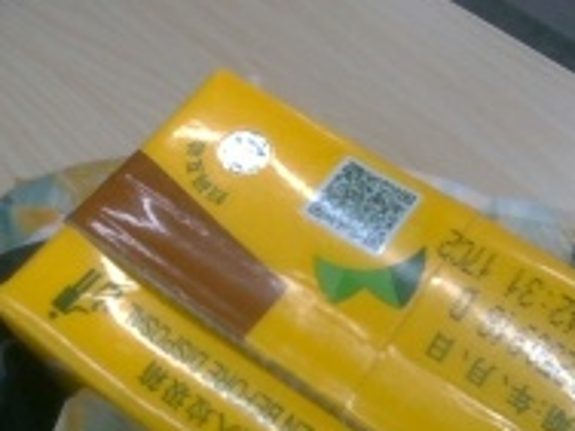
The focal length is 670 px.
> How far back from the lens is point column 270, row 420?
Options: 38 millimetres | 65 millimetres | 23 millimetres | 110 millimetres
65 millimetres
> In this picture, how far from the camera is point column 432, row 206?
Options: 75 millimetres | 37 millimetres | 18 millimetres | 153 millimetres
75 millimetres
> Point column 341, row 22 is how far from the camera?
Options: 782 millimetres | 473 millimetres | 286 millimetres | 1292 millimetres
473 millimetres
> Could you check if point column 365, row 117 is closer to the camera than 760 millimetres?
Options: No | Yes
Yes
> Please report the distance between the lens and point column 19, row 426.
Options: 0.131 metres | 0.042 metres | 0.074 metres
0.074 metres
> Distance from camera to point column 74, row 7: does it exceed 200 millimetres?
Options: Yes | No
Yes
